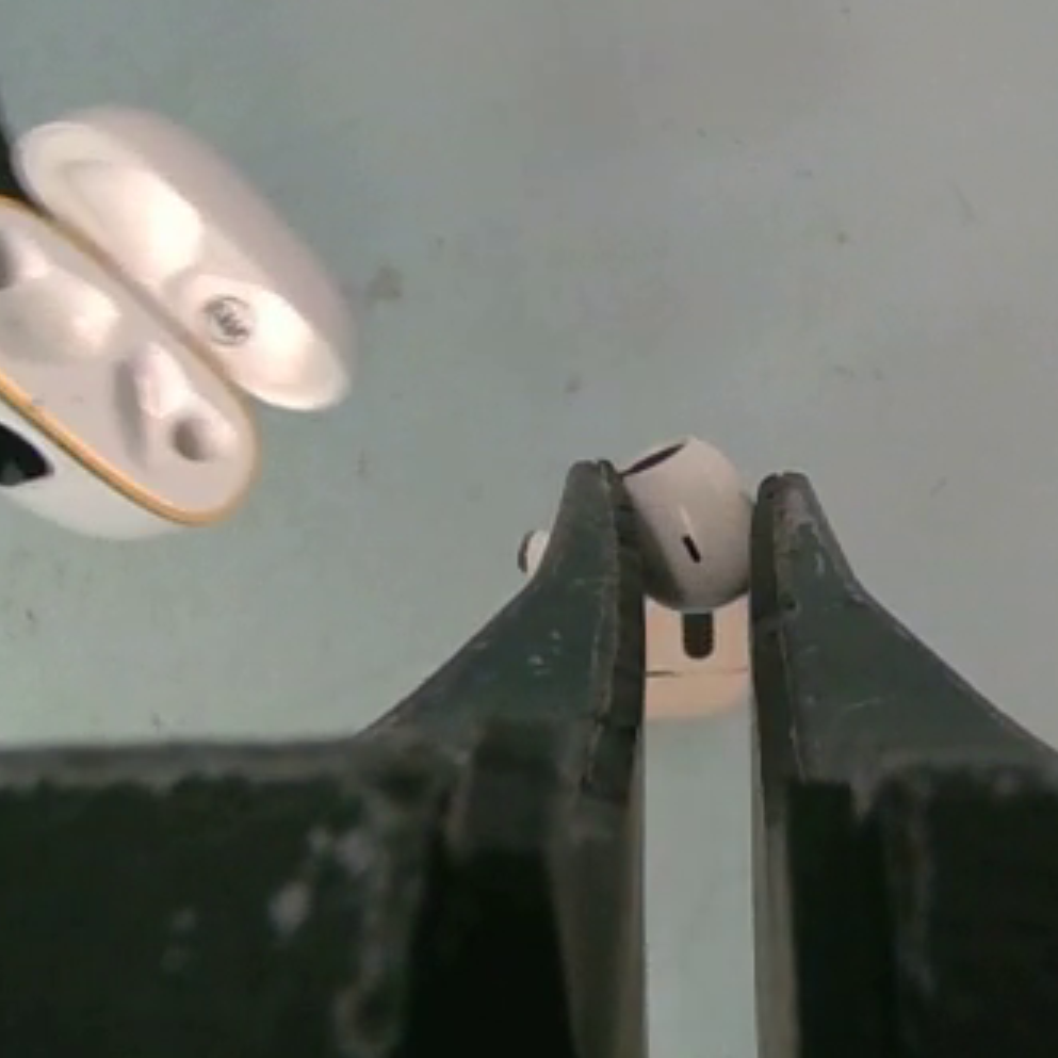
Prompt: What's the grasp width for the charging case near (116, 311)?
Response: 4.3 cm

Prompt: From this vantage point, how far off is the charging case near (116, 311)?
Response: 17.9 cm

